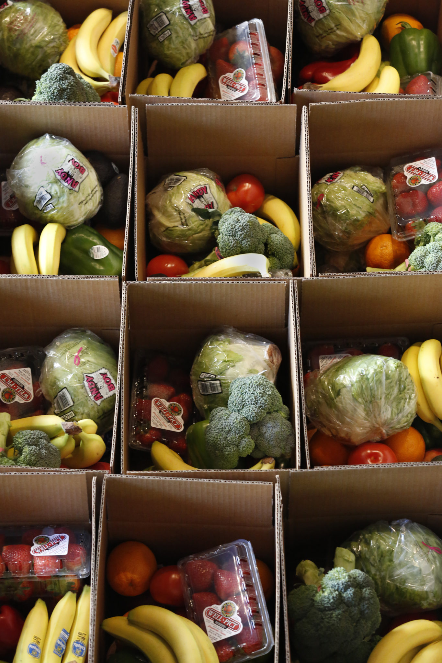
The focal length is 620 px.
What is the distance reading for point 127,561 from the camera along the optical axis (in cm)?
136

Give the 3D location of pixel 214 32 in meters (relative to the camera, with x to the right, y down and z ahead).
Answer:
(-0.02, -0.99, 2.04)

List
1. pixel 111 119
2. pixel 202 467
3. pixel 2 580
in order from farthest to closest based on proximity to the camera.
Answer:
1. pixel 111 119
2. pixel 202 467
3. pixel 2 580

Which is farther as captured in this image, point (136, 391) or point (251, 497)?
point (136, 391)

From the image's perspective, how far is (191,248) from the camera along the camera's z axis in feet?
6.05

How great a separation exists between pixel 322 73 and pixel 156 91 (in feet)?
1.82

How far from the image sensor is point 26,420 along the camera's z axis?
148 cm

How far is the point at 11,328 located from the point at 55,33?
1002 millimetres

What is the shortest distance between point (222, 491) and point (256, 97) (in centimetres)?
125

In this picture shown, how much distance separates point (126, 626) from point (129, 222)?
1.00 m

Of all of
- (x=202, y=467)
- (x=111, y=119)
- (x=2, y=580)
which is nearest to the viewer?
(x=2, y=580)

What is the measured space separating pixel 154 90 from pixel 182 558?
4.69 ft

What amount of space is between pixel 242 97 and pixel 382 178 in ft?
1.70

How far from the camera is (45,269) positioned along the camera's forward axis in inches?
63.7

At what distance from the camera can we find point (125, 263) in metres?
1.64

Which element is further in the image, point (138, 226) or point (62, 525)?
point (138, 226)

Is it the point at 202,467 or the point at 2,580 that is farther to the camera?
the point at 202,467

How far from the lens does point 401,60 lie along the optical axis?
2.12m

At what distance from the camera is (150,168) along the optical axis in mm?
1952

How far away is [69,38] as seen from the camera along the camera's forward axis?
206cm

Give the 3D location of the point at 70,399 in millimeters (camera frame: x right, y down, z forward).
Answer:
(-376, 169, 1542)

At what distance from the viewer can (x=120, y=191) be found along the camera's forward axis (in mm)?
1810

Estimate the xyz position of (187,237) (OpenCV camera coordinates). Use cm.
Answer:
(-10, -28, 181)
